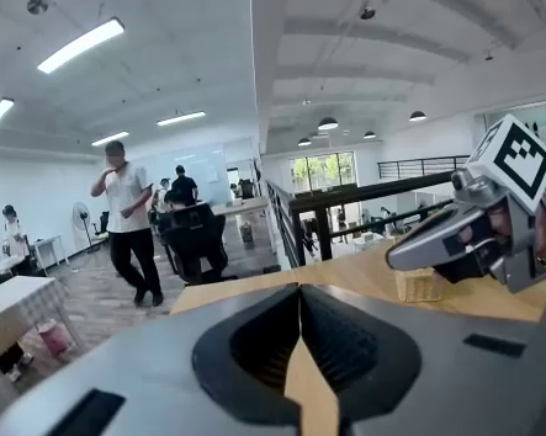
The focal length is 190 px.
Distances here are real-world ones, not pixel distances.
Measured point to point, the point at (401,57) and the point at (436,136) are 3.1 m apart.
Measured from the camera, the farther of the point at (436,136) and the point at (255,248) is the point at (436,136).
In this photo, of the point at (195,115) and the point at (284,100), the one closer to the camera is the point at (195,115).
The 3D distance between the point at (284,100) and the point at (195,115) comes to 2.7 m.
